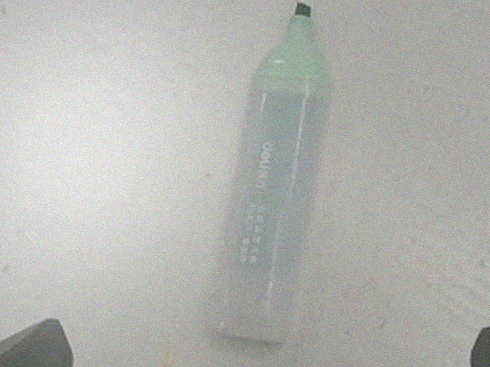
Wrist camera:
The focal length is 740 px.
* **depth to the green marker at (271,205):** 21.3 cm
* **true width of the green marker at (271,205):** 2.5 cm
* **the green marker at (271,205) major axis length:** 10.4 cm
